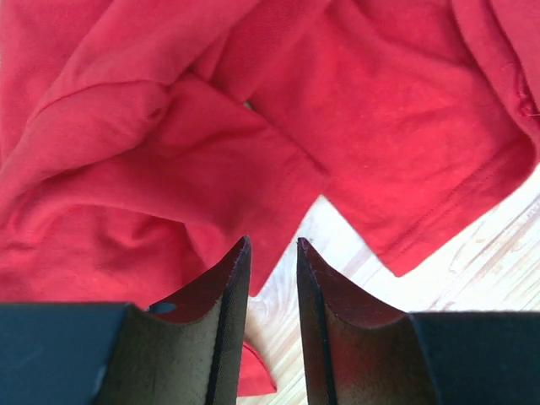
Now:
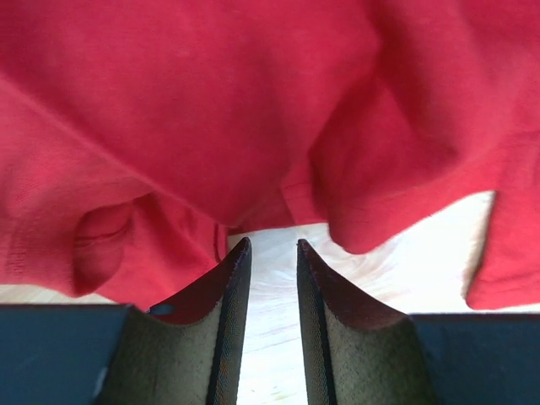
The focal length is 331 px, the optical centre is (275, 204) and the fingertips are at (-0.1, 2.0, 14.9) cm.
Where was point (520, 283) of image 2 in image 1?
[412, 238]
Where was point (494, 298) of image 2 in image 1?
[401, 261]
